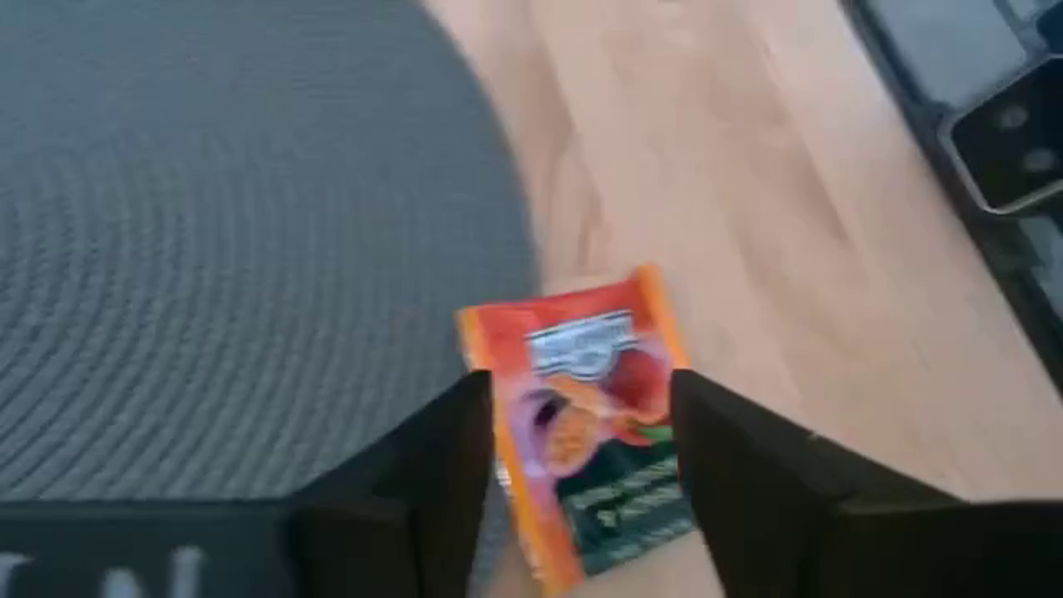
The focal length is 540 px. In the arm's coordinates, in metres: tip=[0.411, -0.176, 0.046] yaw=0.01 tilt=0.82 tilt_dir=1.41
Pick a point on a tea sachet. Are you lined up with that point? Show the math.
Tea sachet: pixel (592, 414)
Spot straight below the gripper: (553, 431)
Gap right in the picture ~ 0.011 m
Gap up in the picture ~ 0.005 m
Picture right, in the arm's axes = (cos(yaw), sin(yaw)) = (cos(0.01), sin(0.01)) = (1.000, 0.010)
Picture up, in the arm's axes = (-sin(yaw), cos(yaw)) = (-0.010, 1.000)
Move = gap right * picture right + gap up * picture up = 0.011 * (1.000, 0.010) + 0.005 * (-0.010, 1.000) = (0.011, 0.005) m
Target = tip + move = (0.411, -0.176) + (0.011, 0.005) = (0.422, -0.171) m
Distance to move = sqrt(0.011**2 + 0.005**2) = 0.012 m
Lined up (within 0.02 m)? 0.012 < 0.02, so yes
